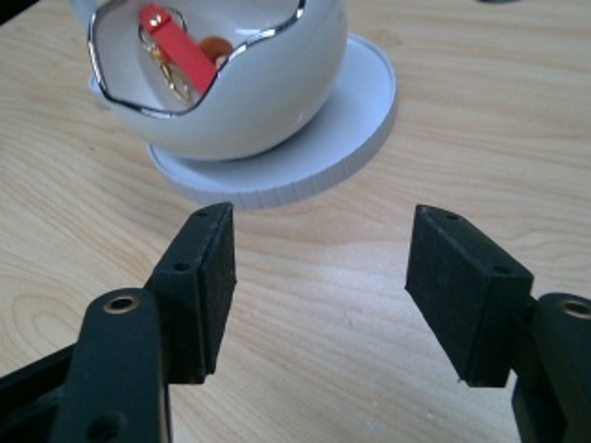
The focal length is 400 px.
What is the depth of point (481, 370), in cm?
7.8
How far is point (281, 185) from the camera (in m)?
0.215
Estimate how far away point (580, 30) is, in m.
0.261
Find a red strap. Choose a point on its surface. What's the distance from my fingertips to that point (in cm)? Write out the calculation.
Where the fingertips would meet: at (320, 244), depth ≈ 11.2 cm
Red strap: at (181, 50), depth ≈ 23.1 cm
Ahead = object depth − fingertip depth = 23.1 − 11.2 = 11.9 cm
Right of the fingertips ≈ -7.1 cm
Down from the fingertips ≈ -10.5 cm
Total distance = √(ahead² + right² + down²) = √(11.9² + (-7.1)² + (-10.5)²) = 17.4 cm
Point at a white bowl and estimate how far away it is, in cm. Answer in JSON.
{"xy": [266, 95], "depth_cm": 17.6}
